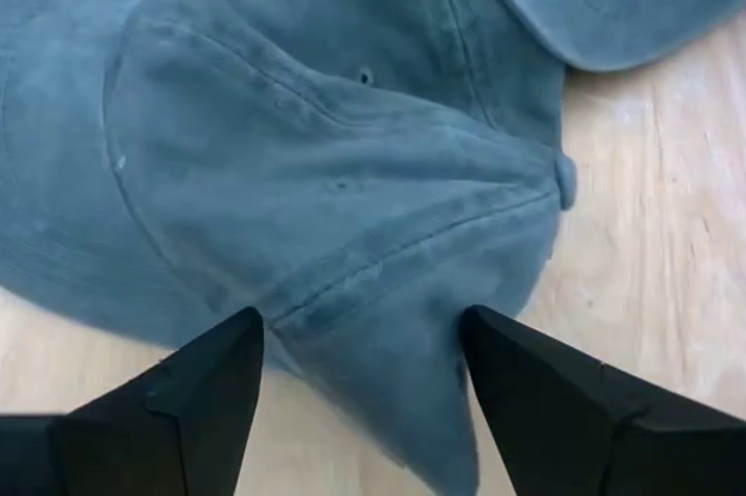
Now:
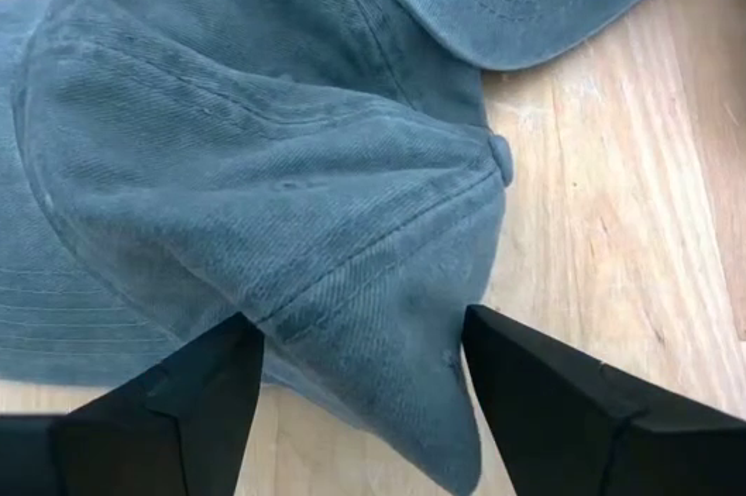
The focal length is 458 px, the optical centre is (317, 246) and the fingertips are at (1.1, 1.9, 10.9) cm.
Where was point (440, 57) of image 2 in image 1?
[529, 61]
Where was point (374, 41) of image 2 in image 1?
[460, 43]
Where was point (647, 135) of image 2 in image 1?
out of view
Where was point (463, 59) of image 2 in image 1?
[560, 59]
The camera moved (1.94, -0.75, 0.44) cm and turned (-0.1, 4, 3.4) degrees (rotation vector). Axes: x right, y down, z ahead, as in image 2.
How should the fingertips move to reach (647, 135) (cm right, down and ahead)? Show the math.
Match in image 1: out of view, so can't triangulate
Estimated depth ≈ 15.9 cm
Right of the camera ≈ 11.6 cm
Down from the camera ≈ -3.9 cm
Offset = (right, down, depth) − fingertips = (11.6, -3.9, 15.9) − (1.1, 1.9, 10.9) = (10.5, -5.8, 5.0) cm
Between the fingers? no
